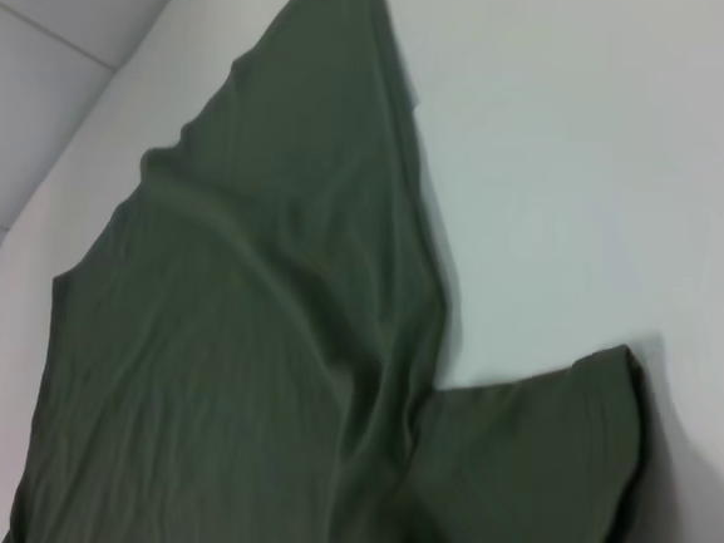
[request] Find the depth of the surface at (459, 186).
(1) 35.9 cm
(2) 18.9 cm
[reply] (1) 35.9 cm
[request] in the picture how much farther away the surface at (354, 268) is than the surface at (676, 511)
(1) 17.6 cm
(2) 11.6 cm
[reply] (1) 17.6 cm
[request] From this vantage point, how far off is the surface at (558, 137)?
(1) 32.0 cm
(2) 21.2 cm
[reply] (1) 32.0 cm
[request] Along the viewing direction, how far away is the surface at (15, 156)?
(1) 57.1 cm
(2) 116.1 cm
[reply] (2) 116.1 cm
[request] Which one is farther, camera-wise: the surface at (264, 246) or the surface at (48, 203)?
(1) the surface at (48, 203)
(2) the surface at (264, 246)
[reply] (1) the surface at (48, 203)
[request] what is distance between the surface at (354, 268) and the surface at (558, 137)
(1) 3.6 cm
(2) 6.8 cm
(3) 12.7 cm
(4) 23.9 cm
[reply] (3) 12.7 cm
